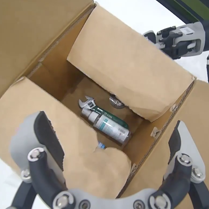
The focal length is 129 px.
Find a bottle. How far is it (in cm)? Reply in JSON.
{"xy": [110, 128], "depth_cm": 31.4}
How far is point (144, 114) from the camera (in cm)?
28.5
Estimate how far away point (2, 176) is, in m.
0.320
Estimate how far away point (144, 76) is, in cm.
25.2
